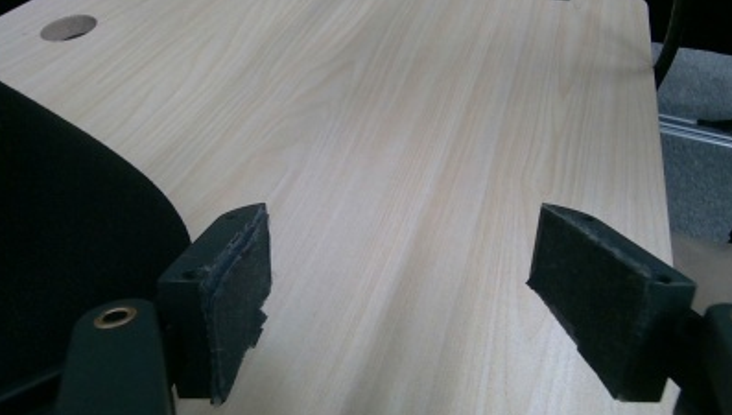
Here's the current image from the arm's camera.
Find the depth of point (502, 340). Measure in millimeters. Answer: Seen from the camera, point (502, 340) lies at a depth of 194 millimeters.
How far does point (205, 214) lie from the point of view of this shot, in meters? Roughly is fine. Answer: The distance between the lens and point (205, 214) is 0.24 meters.
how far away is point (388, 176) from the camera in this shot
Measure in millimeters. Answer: The distance from the camera to point (388, 176) is 258 millimeters.
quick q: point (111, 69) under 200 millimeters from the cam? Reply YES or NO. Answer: NO
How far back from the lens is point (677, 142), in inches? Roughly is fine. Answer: The depth of point (677, 142) is 46 inches.
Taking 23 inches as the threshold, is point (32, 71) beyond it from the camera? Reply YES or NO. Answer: NO
